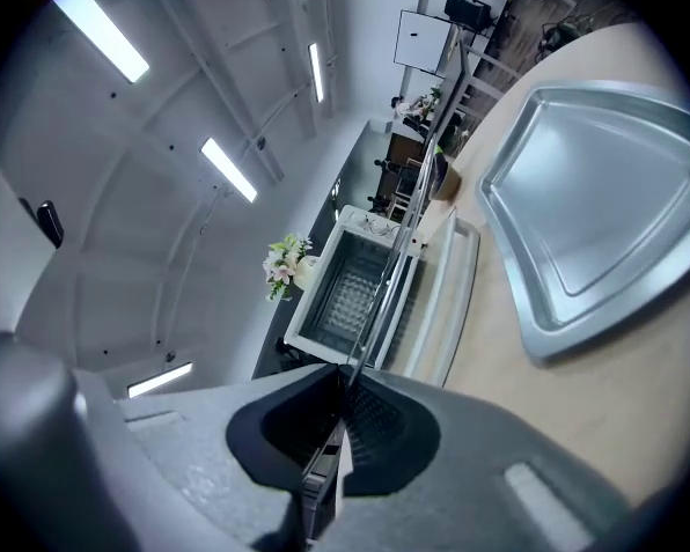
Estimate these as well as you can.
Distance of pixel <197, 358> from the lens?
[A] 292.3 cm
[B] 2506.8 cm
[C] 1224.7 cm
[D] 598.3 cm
[A]
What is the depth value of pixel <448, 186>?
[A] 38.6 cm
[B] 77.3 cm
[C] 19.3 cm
[A]
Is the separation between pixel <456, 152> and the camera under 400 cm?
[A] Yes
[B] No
[A]
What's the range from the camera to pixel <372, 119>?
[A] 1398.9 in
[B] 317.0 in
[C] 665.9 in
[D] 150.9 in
[D]
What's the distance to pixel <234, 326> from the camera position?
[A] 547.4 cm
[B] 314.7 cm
[B]
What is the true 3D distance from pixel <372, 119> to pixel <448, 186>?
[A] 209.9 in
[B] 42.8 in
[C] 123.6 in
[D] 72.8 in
[A]
